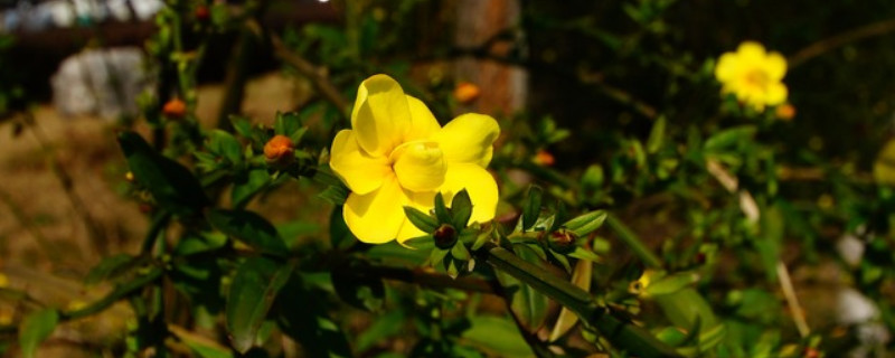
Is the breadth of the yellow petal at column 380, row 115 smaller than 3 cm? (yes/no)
yes

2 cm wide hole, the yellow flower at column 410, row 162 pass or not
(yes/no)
no

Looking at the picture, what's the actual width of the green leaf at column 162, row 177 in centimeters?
1.0 cm

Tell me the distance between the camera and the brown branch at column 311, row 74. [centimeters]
41.5 cm

